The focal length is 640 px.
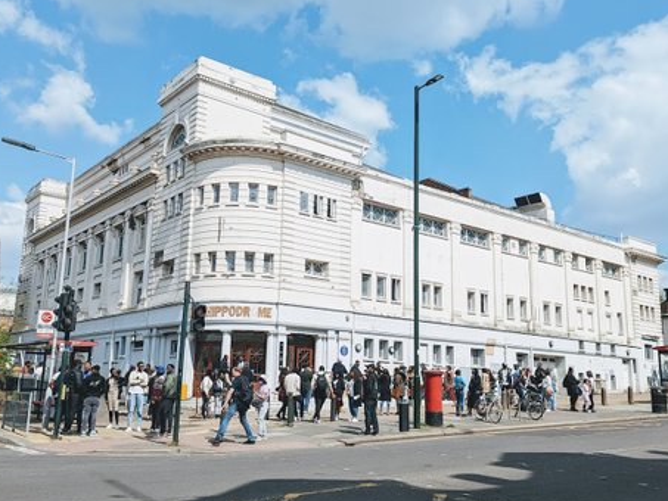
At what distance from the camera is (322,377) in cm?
2170

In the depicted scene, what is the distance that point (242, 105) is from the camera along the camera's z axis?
3689cm

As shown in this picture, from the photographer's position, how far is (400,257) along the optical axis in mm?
38781

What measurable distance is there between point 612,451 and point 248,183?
23584 millimetres

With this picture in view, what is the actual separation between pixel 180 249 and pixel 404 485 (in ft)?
88.8

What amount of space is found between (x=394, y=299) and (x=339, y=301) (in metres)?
4.66

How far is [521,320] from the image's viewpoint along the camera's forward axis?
150ft

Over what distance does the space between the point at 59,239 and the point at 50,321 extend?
132 ft

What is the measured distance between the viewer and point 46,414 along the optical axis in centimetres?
1813

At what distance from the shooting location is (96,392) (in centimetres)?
1675

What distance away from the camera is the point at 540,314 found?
155 feet

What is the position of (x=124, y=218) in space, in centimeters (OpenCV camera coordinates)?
(-1393, -211, 4270)

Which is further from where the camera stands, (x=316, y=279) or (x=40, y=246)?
(x=40, y=246)

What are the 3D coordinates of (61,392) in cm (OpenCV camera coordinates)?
(-682, 355, 1596)

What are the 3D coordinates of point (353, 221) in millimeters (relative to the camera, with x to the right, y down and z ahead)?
(1088, -1638, 36796)

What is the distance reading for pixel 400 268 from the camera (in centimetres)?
3858

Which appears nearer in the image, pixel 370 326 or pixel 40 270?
pixel 370 326

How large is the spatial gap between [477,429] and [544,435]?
6.16ft

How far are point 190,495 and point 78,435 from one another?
32.5 ft

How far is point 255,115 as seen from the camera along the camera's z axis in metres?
37.3

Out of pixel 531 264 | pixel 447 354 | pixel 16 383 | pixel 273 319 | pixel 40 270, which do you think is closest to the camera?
pixel 16 383

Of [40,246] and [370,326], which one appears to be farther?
[40,246]

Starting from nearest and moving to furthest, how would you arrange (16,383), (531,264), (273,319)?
(16,383), (273,319), (531,264)
